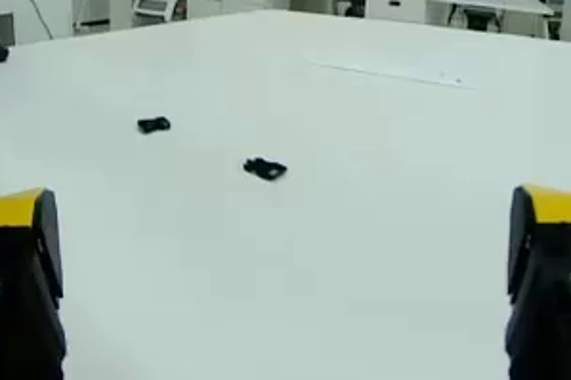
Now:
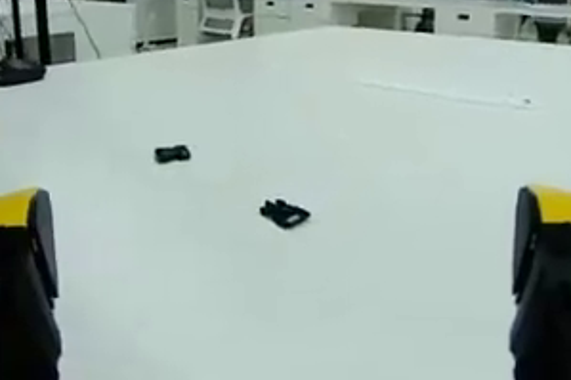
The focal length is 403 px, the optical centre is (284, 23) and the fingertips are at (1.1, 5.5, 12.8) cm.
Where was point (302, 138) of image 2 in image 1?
[268, 111]
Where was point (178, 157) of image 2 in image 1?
[159, 127]
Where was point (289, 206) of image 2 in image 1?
[273, 164]
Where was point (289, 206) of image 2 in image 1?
[273, 164]
